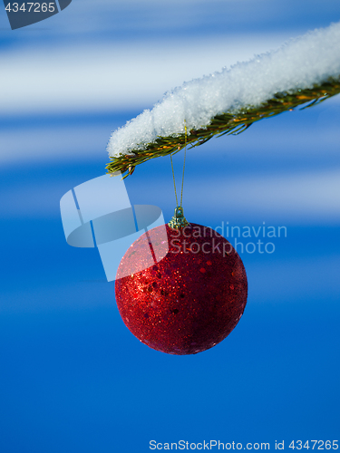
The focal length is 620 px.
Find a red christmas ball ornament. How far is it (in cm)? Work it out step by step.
Pixel: (182, 290)
Opposite edges: (130, 330), (233, 250)
Size in the image = √((233 - 130)² + (330 - 250)²) = 130 px
Actual size ≈ 6.0 cm
Depth = focal length · actual size / size in the image = 620 · 6.0 / 130 = 28.6 cm
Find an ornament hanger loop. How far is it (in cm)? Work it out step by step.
Pixel: (179, 209)
Opposite edges: (177, 228), (184, 120)
Size in the image = √((184 - 177)² + (228 - 120)²) = 108 px
Actual size ≈ 5.1 cm
Depth = focal length · actual size / size in the image = 620 · 5.1 / 108 = 29.3 cm
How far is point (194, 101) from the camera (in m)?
0.265
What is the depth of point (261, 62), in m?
0.251
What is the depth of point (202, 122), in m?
0.265
